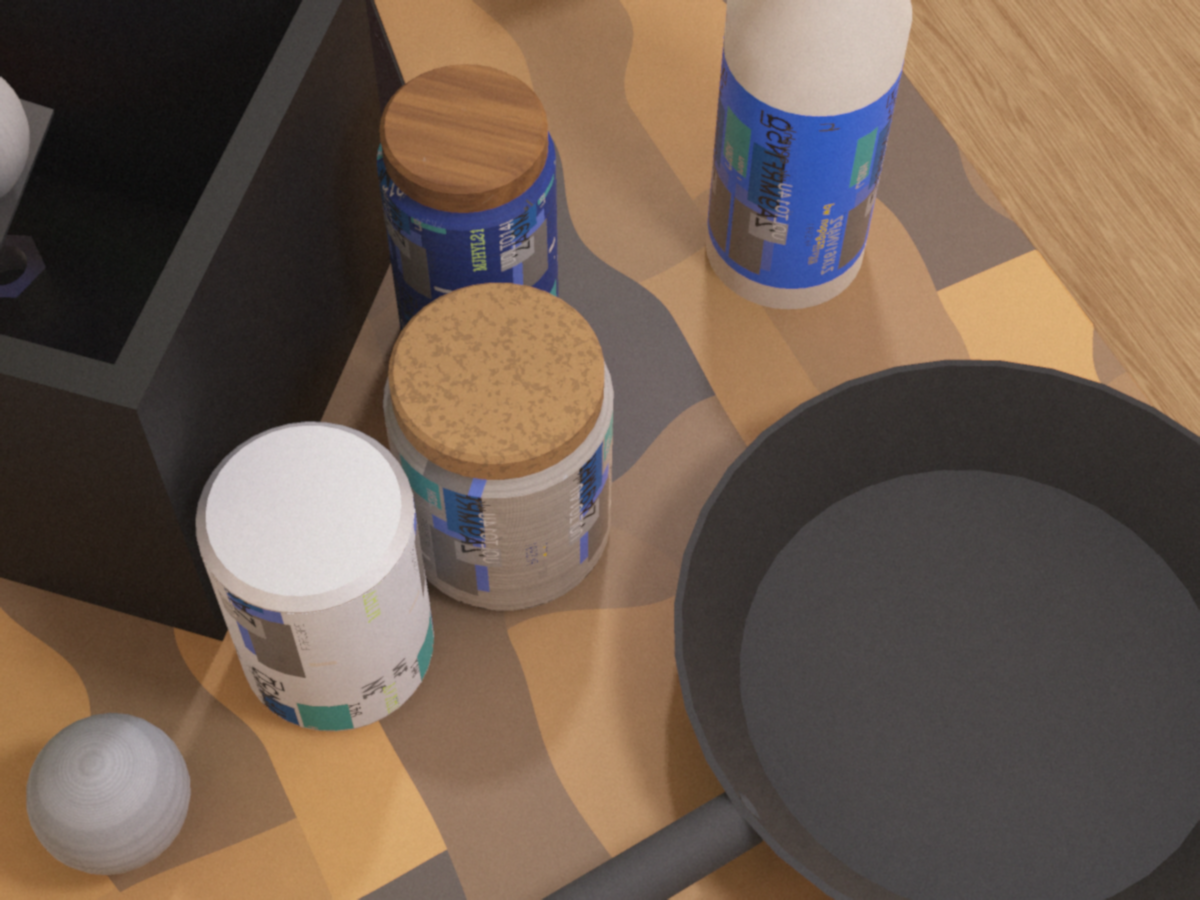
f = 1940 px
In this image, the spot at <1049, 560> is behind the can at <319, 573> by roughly 12.4 cm.
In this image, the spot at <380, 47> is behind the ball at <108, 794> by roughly 23.5 cm.
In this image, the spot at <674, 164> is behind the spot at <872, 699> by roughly 13.7 cm.
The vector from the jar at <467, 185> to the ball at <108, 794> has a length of 24.7 cm.
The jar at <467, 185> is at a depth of 69.8 cm.
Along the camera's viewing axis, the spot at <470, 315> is 69.4 cm out.
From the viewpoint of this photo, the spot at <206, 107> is 78.6 cm away.
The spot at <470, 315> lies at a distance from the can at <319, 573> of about 11.1 cm.
